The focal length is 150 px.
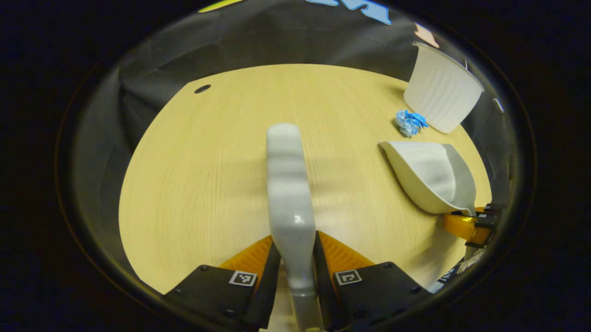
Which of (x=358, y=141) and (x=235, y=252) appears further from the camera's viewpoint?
(x=358, y=141)

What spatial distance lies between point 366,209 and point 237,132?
0.747 feet

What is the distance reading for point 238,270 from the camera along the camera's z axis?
6.6 centimetres

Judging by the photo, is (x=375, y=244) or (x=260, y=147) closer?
(x=375, y=244)

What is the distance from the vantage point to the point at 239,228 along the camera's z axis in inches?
5.74

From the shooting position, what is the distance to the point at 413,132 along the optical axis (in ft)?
0.702

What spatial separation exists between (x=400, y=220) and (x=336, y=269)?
5.53 inches

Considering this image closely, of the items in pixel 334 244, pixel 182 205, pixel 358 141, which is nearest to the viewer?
pixel 334 244

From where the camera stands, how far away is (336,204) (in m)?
0.165

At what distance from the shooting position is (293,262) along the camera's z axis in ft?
0.303

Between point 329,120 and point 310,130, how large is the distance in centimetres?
4.7

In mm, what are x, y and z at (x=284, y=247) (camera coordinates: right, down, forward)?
(-8, 67, 95)

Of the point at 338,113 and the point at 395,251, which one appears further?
the point at 338,113

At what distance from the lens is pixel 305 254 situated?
0.094 m

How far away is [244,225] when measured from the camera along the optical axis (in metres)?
0.148

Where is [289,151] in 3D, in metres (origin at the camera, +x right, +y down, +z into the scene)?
(-0.005, -0.016, 0.128)

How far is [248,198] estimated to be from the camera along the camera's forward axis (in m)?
0.166

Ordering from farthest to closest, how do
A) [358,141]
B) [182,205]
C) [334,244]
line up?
[358,141] > [182,205] > [334,244]

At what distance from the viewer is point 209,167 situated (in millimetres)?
187

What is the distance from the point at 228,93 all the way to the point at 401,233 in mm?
454

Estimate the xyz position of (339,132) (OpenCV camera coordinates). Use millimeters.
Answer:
(72, -66, 225)

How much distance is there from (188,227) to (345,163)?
0.234 meters

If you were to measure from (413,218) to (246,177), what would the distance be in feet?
0.797
